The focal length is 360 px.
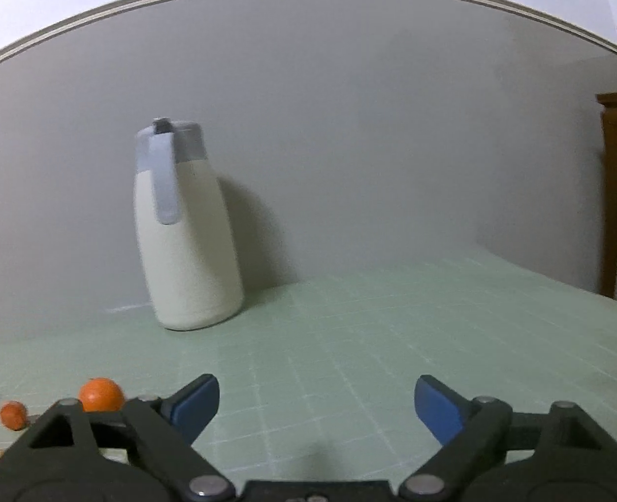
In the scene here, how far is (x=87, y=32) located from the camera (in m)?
0.47

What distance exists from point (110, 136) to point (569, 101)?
970mm

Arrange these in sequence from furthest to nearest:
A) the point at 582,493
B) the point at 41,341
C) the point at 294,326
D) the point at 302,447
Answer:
the point at 41,341 → the point at 294,326 → the point at 302,447 → the point at 582,493

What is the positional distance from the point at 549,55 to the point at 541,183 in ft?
1.08

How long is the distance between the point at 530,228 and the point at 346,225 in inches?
16.47

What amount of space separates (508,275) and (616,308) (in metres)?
0.19

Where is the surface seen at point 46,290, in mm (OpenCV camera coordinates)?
(-466, 54, 525)

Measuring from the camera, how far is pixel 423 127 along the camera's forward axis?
609 mm

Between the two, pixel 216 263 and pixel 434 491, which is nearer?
pixel 434 491

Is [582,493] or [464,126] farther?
[464,126]

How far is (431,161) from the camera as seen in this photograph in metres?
0.62

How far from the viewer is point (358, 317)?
0.42 metres

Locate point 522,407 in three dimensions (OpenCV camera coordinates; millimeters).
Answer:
(151, 106, 208)

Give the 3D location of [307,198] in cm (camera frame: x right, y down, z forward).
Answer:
(-0.3, -8.5, 59.0)

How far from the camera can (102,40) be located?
0.48 metres

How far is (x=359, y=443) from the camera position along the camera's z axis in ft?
0.70

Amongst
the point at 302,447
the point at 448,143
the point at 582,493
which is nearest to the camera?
the point at 582,493

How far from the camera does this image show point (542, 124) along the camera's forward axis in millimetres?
656

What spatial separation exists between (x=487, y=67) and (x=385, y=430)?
70.8cm

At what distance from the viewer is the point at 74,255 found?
0.53m

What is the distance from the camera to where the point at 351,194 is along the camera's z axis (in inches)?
23.72

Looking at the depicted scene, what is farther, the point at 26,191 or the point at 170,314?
the point at 26,191

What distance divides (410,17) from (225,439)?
717 millimetres
